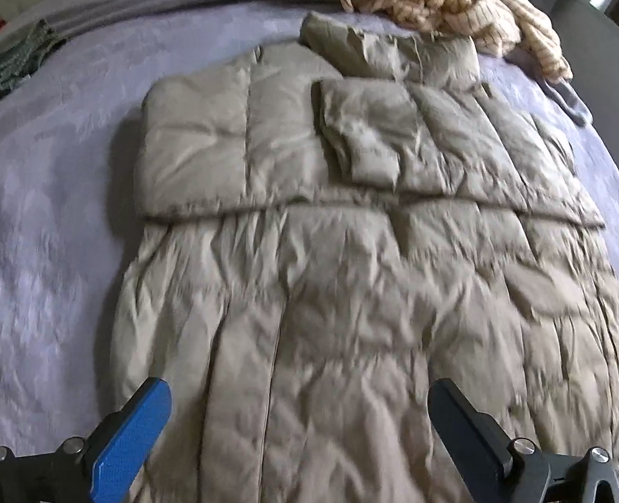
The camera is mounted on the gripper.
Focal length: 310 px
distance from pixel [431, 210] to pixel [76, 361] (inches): 12
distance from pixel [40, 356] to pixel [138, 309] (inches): 5
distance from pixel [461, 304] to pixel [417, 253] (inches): 2
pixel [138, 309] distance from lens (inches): 7
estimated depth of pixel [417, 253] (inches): 9
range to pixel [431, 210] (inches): 9
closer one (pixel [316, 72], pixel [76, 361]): pixel [76, 361]
